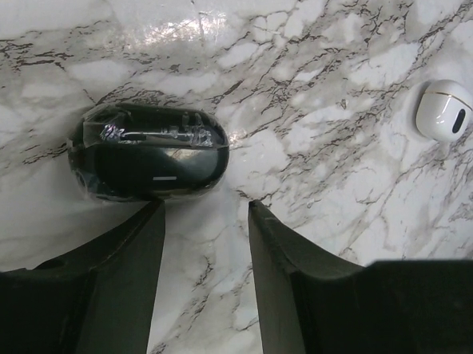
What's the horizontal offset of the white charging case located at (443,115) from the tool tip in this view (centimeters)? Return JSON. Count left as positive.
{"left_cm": -17.4}
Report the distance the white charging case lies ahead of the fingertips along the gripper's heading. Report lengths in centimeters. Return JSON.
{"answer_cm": 9.6}
